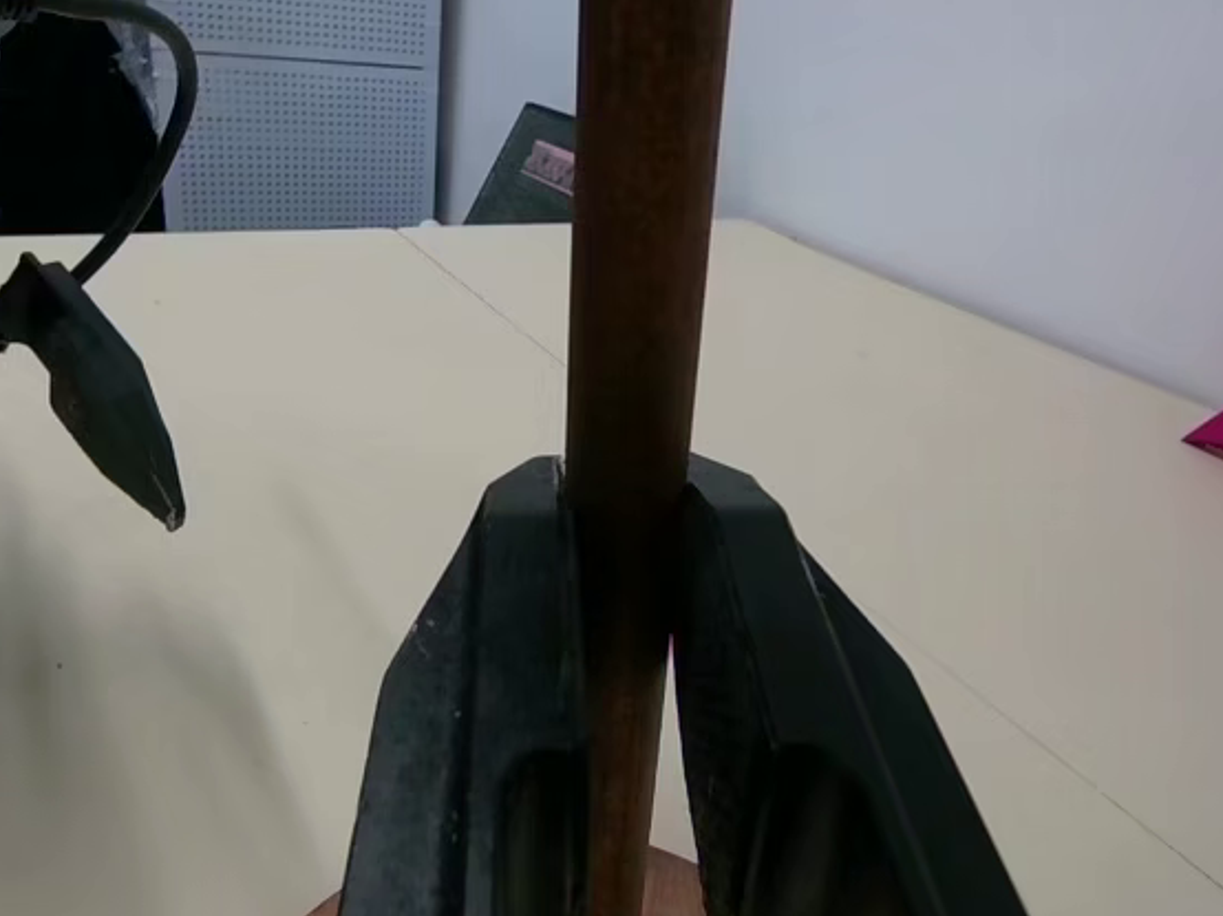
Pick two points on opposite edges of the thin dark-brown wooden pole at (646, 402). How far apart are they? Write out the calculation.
True size ~ 1.2 cm
Edges: (568, 399), (694, 405)
Size in pixels = sqrt((694 - 568)**2 + (405 - 399)**2) = 126 px
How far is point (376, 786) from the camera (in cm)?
5.9
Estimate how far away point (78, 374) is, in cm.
18.7
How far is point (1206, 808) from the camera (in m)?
0.244
